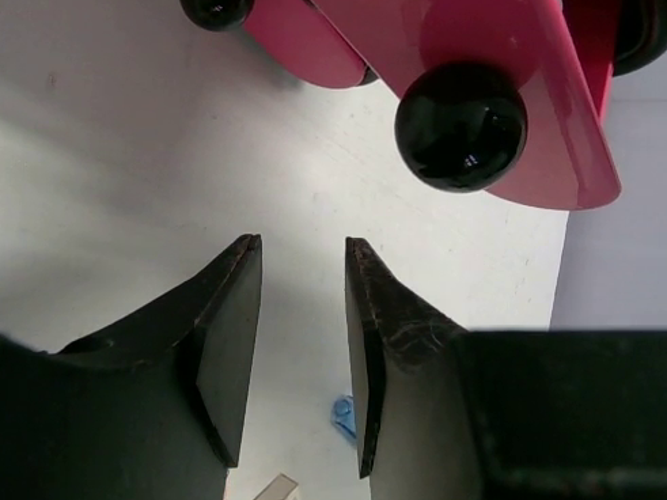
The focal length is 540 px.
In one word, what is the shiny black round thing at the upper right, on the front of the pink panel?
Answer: Knob
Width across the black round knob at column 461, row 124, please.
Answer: 1.1 inches
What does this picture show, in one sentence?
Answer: A robot-style gripper with two dark fingers is open above a whitish surface, near a glossy pinkish-red object with black round knobs.
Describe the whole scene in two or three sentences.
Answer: Two dark gripper fingers reach in from the bottom over a plain whitish surface. At the top right is a glossy pinkish-red object with shiny black round knobs. A small blue item and a small pale block-like piece lie near the bottom.
